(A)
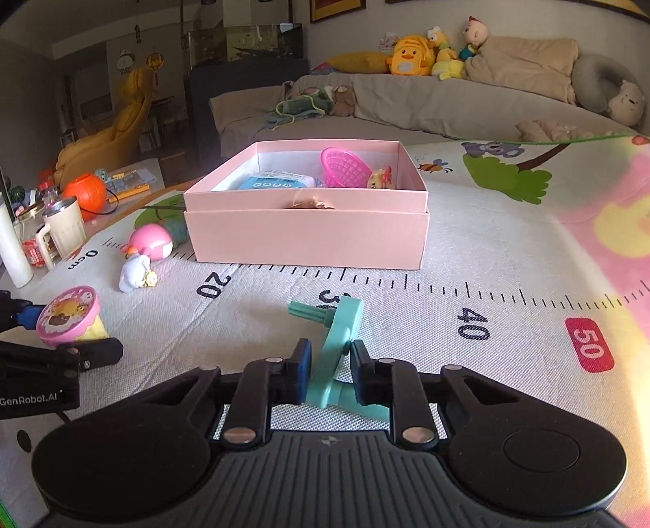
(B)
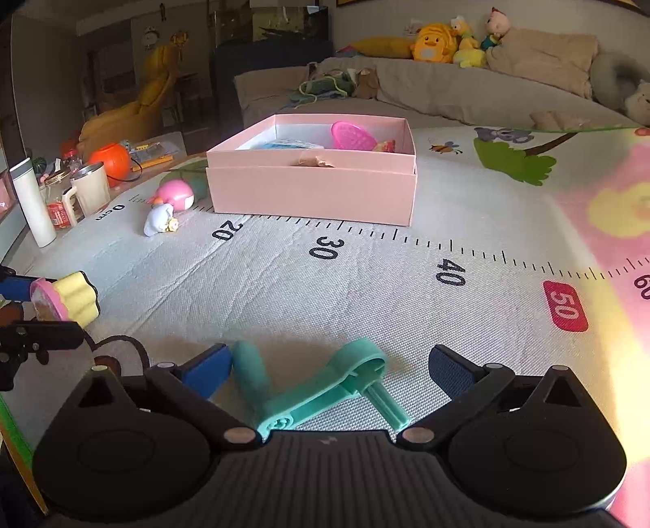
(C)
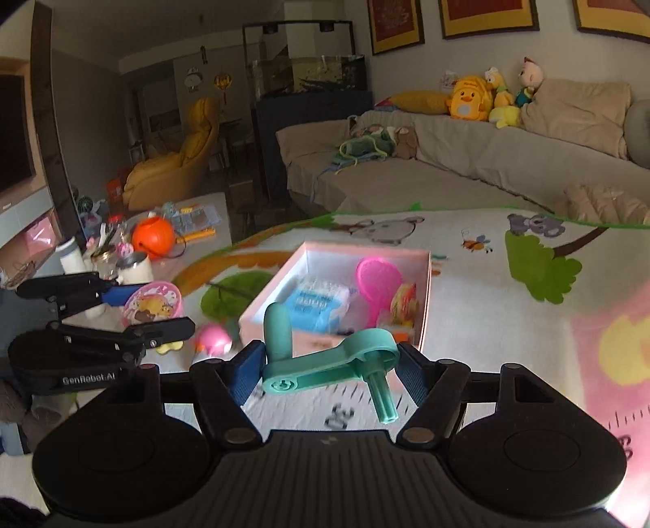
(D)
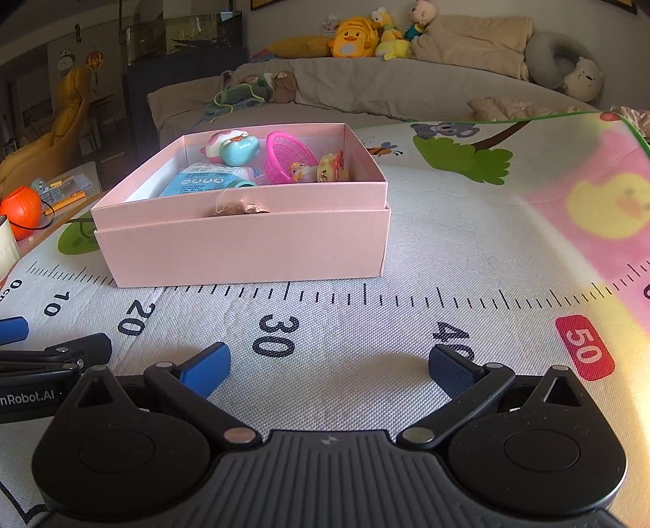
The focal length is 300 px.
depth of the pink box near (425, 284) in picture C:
35.8 centimeters
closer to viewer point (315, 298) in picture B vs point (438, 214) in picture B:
point (315, 298) in picture B
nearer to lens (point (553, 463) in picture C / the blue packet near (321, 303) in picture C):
point (553, 463) in picture C
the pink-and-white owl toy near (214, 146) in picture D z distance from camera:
26.8 centimeters
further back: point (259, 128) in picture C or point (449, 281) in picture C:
point (259, 128) in picture C
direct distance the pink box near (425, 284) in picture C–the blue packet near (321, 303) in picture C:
13.2 centimeters
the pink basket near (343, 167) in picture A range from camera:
35.6 centimeters
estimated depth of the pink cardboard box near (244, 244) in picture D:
17.8 centimeters
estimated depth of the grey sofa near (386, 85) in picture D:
108.5 centimeters
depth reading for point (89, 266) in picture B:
23.2 centimeters
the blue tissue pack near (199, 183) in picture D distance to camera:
23.4 centimeters
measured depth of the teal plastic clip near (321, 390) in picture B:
11.3 centimeters
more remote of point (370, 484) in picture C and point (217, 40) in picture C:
point (217, 40) in picture C
